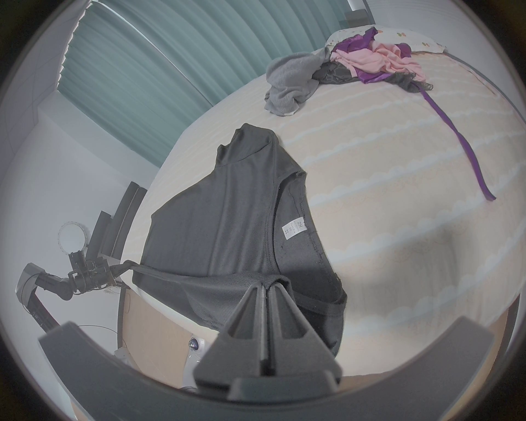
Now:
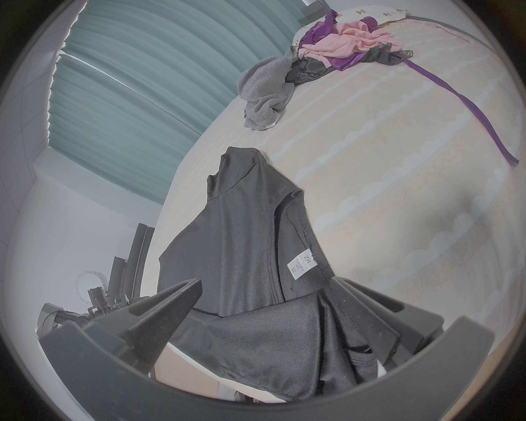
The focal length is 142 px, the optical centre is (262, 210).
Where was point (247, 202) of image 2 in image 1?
[255, 174]
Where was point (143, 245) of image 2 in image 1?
[132, 204]
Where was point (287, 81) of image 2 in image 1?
[313, 78]
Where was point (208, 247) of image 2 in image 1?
[210, 207]
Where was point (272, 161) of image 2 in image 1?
[284, 144]
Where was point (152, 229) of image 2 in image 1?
[144, 189]
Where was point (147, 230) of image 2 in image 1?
[138, 190]
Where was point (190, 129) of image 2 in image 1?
[203, 97]
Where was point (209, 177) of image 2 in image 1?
[220, 146]
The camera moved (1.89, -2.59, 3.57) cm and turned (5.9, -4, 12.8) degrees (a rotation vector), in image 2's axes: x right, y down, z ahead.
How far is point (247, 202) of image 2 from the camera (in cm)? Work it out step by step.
Match in image 1: (255, 174)
Lens distortion: small
With the camera's turn undone = (255, 174) rotated by (-5.9, 4, -12.8) degrees = (259, 190)
Parallax in x = 259 - 247 = 12 px
Pixels from centre = 259 - 262 = -3 px
Depth = (focal length * move right - pixels from centre * move ahead) / parallax = (142 * 1.89 - (-3) * 3.57) / 12 = (268.38 - (-10.71)) / 12 = 279.09 / 12 = 23.3 cm
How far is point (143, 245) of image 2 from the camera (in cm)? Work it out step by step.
Match in image 1: (132, 204)
Lens distortion: too large to triangulate
Estimated depth ~ 175.4 cm
